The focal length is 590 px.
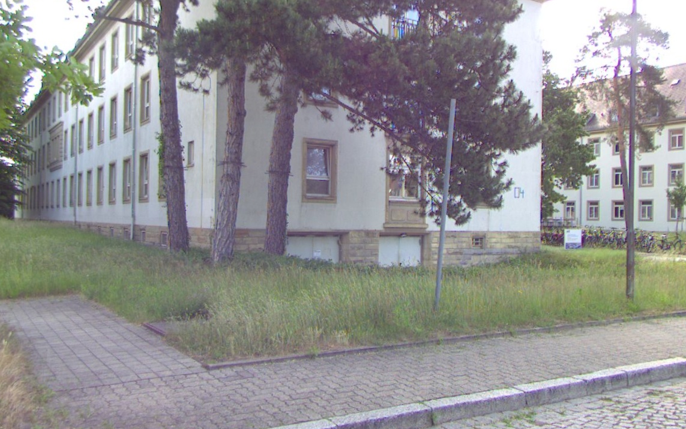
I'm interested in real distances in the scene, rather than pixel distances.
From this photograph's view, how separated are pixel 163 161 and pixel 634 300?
11.3 m

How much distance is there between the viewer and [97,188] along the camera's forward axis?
1334 inches

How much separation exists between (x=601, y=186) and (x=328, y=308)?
6940 centimetres

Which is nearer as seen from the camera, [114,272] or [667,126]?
[114,272]

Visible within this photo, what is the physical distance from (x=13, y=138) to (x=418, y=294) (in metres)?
47.8

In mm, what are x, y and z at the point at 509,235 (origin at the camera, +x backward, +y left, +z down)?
(-28075, -7574, 918)

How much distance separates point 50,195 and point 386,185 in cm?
3414

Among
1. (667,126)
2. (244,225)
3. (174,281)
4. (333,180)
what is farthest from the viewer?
(667,126)

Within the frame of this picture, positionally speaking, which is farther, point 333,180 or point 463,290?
point 333,180

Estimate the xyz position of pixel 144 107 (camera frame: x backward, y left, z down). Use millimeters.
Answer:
(-26818, 9295, -4818)

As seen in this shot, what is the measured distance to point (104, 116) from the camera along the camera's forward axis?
3226 centimetres

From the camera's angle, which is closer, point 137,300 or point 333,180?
point 137,300

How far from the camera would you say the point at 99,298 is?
9.07 meters

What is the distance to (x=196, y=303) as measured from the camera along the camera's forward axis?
778 cm

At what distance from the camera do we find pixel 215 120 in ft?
64.0

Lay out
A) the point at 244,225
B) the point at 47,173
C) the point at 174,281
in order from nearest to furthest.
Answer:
1. the point at 174,281
2. the point at 244,225
3. the point at 47,173

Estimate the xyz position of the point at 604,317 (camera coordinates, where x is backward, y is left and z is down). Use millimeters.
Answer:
(-8993, -3761, 1436)

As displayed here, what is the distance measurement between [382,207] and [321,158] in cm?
319

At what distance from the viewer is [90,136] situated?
35055 mm

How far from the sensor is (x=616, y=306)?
9.40 metres

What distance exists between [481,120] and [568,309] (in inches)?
191

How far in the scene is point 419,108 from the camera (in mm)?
16380

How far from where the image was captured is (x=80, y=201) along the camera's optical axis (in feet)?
123
